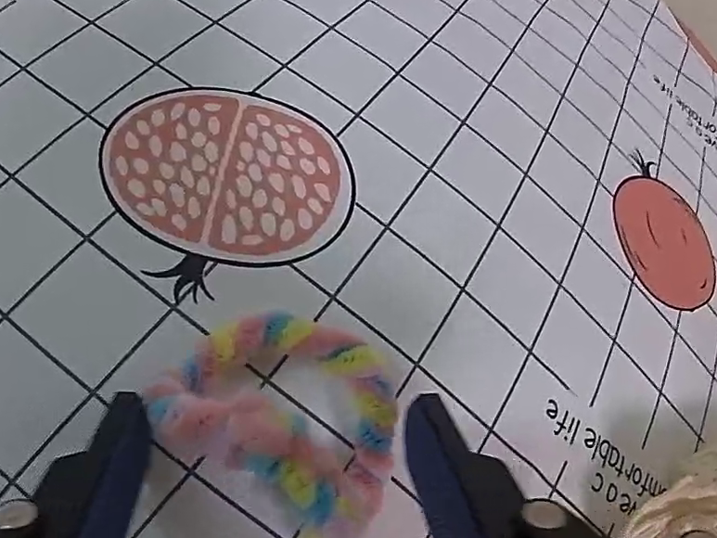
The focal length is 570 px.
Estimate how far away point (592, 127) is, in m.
0.212
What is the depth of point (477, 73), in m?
0.205
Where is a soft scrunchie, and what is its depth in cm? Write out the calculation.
Position in the image: (334, 491)
Endpoints: (250, 471), (358, 338)
Size in pixels = √((358 − 250)² + (471 − 338)²) = 171 px
Actual size ≈ 4.0 cm
Distance from the camera = focal length × actual size / size in pixels = 570 × 4.0 / 171 = 13.3 cm
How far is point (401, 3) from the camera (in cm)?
21.2
